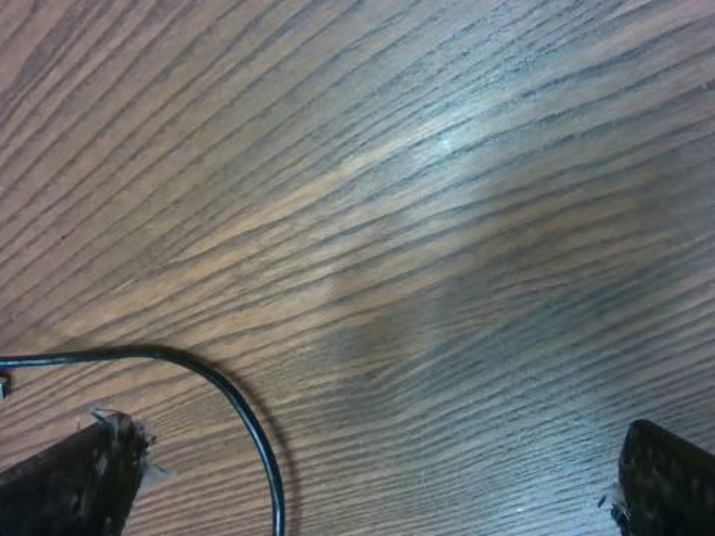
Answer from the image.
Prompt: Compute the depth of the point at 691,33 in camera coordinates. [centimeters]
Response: 13.0 centimeters

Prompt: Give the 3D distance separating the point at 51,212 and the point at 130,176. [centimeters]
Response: 4.6 centimeters

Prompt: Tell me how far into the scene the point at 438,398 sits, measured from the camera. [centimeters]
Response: 17.6 centimeters

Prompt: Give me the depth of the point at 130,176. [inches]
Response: 7.9 inches

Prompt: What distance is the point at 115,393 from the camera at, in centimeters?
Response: 22.6 centimeters

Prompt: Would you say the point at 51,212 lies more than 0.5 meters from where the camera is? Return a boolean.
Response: false

